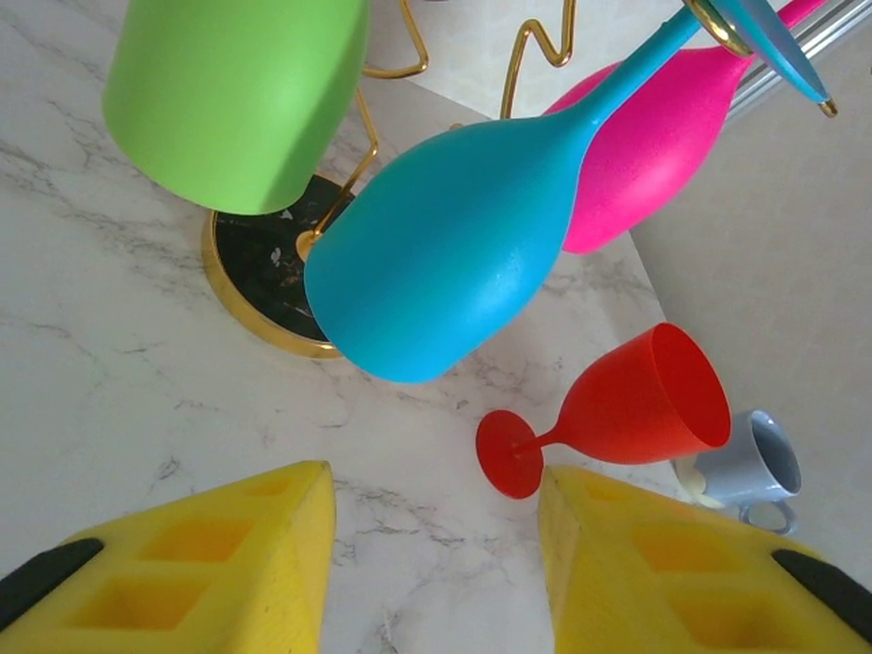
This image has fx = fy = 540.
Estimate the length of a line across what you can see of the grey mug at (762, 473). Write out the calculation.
Actual size ≈ 10.0 cm
Edge pixels: (720, 507), (792, 450)
Size in the image = sqrt((792 - 720)^2 + (507 - 450)^2) = 92 px
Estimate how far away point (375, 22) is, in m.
0.540
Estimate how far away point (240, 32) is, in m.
0.160
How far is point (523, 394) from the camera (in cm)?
49.0
